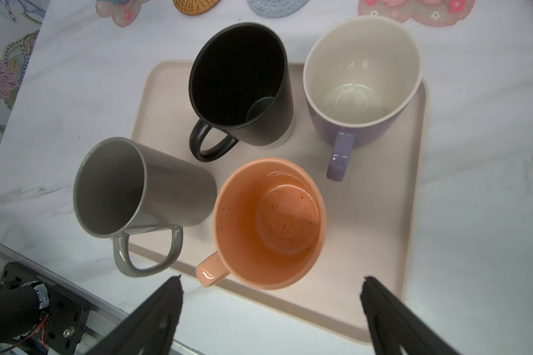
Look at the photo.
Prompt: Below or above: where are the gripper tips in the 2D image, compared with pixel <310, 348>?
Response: above

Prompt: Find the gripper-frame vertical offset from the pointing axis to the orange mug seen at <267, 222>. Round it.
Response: down by 7 centimetres

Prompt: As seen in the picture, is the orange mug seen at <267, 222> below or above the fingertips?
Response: above

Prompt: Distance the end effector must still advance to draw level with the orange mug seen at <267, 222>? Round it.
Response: 13 centimetres

